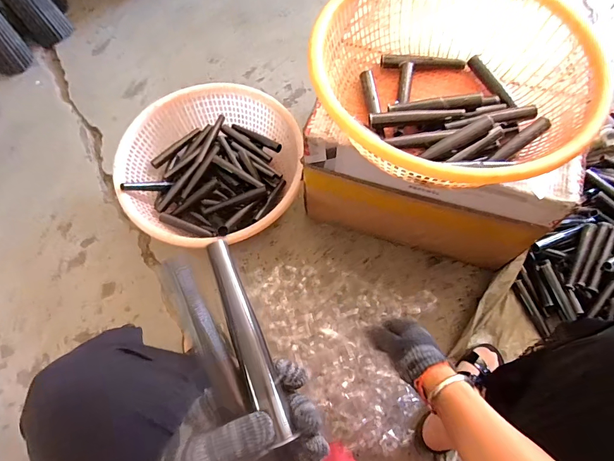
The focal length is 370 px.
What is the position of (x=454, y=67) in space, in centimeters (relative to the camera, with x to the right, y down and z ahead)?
(26.2, -28.5, 66.0)

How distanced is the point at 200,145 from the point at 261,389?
78.1 centimetres

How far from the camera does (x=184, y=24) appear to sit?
1156mm

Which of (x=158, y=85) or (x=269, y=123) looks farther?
(x=158, y=85)

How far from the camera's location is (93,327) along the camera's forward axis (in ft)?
2.58

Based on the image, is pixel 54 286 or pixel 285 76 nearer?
pixel 54 286

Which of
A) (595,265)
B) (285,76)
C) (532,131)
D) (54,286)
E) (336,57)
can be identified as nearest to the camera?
(532,131)

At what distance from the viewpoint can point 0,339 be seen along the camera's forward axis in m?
0.78

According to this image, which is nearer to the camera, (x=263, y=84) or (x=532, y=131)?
(x=532, y=131)

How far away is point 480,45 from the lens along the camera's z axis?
653 millimetres

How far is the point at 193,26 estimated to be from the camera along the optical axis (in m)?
1.15

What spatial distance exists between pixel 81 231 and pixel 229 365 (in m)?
0.79

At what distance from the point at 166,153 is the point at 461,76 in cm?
67.2

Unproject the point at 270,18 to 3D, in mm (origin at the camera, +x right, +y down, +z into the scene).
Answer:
(-105, -622, 1123)

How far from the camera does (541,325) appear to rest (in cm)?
74.0

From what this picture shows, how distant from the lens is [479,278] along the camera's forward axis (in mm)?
827

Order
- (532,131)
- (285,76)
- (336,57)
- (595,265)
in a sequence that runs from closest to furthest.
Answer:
(532,131)
(336,57)
(595,265)
(285,76)

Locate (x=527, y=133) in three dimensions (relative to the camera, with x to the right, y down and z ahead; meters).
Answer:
(0.320, -0.139, 0.535)

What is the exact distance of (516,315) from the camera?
768mm

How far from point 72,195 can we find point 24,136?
0.757 feet

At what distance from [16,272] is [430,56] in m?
0.97

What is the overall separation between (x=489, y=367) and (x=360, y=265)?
33.0cm

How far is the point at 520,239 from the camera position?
2.290 feet
